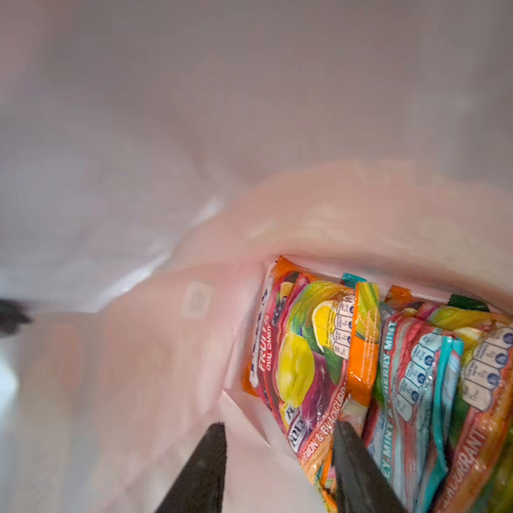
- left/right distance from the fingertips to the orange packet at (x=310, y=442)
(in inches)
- The side-to-side move that centers the gripper on the orange packet at (x=310, y=442) is 0.9 in right.
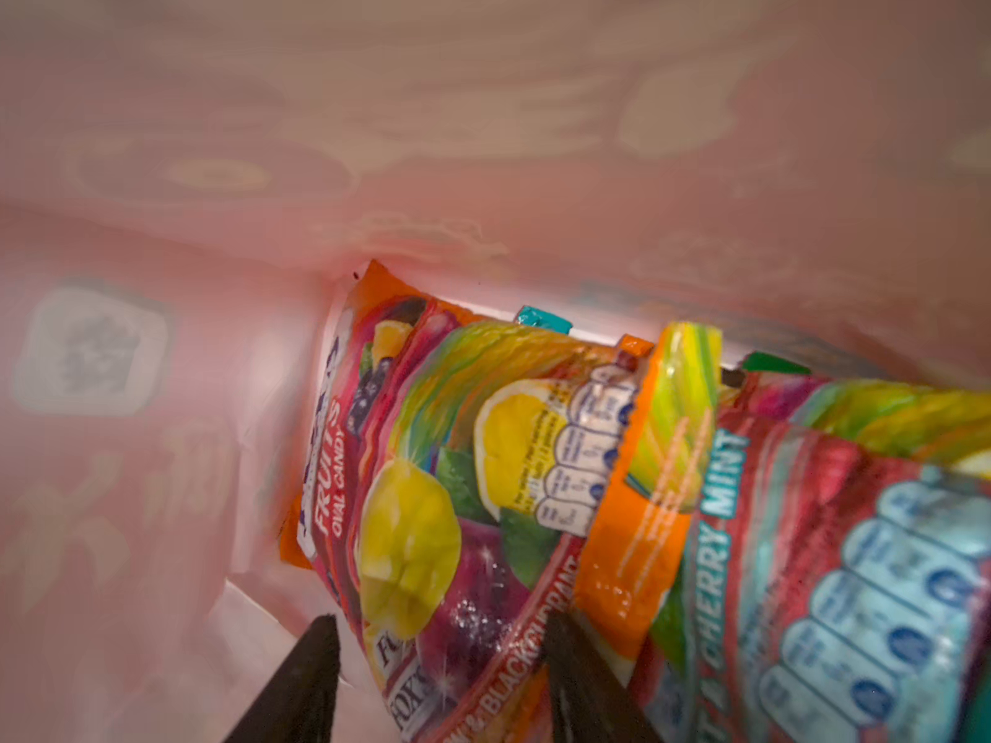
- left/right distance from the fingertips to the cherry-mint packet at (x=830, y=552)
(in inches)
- The side-to-side move that centers the gripper on the cherry-mint packet at (x=830, y=552) is 2.7 in right.
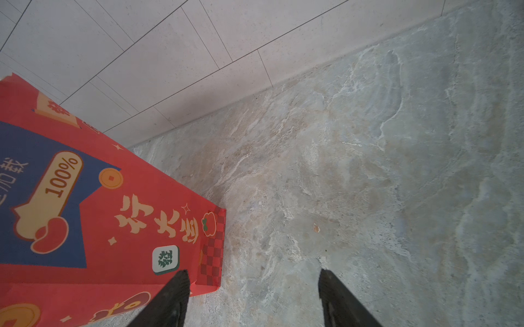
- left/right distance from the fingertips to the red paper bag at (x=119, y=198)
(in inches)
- The side-to-side move that centers the gripper on the red paper bag at (x=119, y=198) is 5.0 in left.
